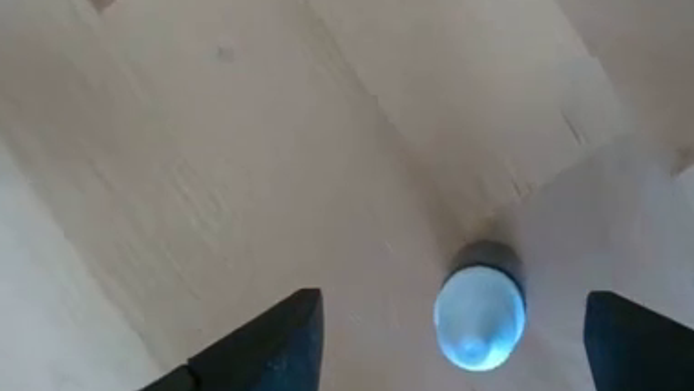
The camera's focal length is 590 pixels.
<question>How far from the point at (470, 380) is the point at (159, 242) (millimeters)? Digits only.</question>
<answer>91</answer>
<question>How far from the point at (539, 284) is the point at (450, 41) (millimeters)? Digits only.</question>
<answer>62</answer>
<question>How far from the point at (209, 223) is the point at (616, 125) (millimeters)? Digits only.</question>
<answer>105</answer>
